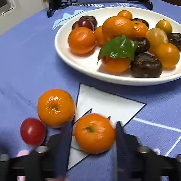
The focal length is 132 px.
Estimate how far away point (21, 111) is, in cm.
16.1
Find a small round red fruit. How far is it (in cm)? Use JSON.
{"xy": [32, 131], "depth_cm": 11.8}
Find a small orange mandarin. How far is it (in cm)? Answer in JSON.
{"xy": [94, 133], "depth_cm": 10.7}
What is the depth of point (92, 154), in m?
0.121
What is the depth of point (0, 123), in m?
0.151
